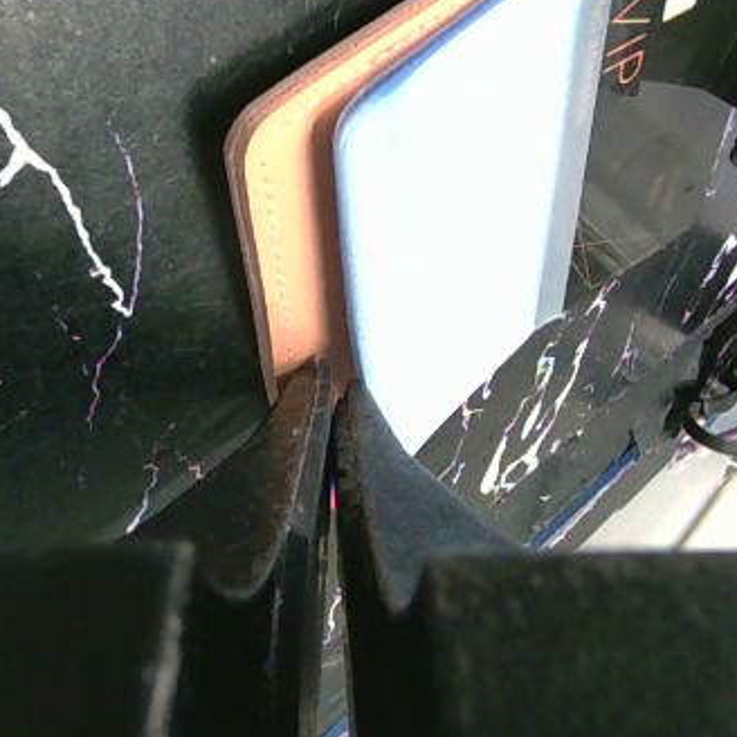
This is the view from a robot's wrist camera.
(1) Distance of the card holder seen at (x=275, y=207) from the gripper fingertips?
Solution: 4.7 cm.
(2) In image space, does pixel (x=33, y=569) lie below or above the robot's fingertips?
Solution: Below.
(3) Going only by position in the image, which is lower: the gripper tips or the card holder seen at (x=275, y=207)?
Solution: The gripper tips.
